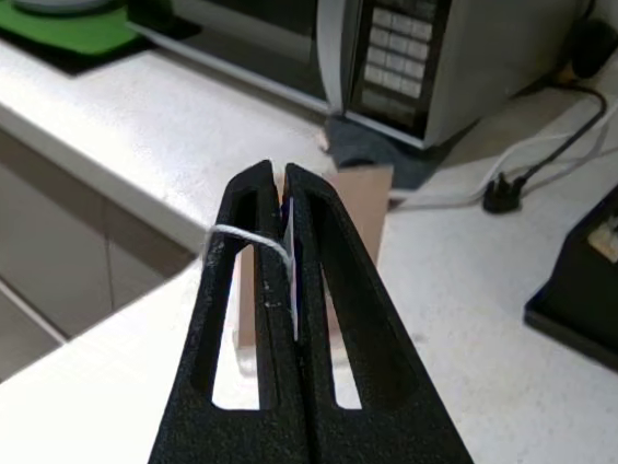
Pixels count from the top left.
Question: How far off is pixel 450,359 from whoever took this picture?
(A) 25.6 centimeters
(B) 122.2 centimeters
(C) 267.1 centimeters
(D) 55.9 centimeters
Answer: D

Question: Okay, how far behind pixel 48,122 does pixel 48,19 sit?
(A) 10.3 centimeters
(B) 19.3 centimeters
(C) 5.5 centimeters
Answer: B

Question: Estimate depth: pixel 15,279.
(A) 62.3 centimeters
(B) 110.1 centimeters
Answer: B

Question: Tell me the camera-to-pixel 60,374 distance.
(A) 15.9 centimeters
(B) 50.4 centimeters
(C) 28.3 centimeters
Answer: B

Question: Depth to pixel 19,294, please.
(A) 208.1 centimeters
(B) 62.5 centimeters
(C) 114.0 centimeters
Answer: C

